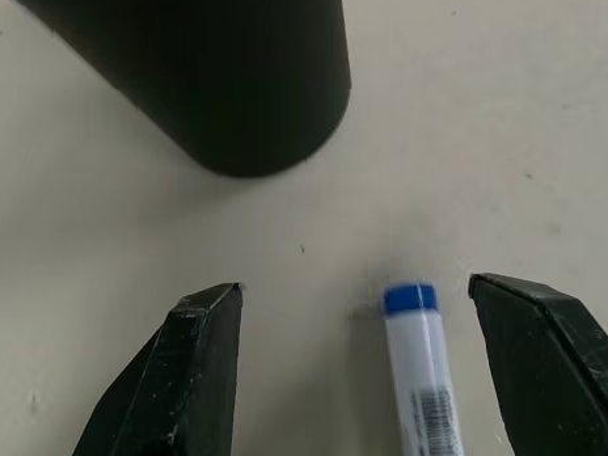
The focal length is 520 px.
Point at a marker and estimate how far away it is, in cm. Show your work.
Location: (426, 406)
Opposite edges: (398, 420), (455, 411)
Size in the image = √((455 - 398)² + (420 - 411)²) = 58 px
Actual size ≈ 1.2 cm
Depth = focal length × actual size / size in the image = 520 × 1.2 / 58 = 10.8 cm
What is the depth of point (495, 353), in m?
0.098
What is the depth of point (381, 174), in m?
0.150
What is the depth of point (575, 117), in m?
0.147
